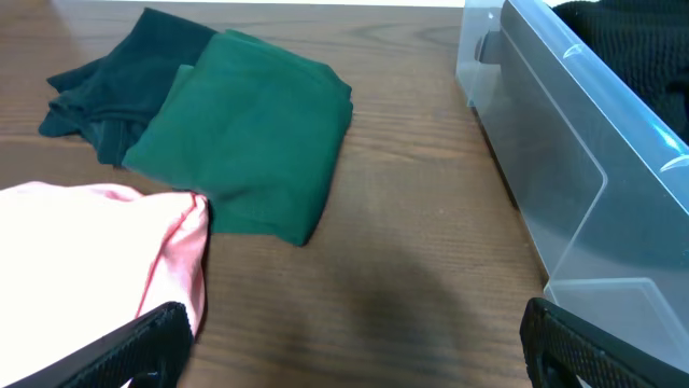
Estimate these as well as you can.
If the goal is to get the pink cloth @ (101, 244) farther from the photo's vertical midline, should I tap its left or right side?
Right
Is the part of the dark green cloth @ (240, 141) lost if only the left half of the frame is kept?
No
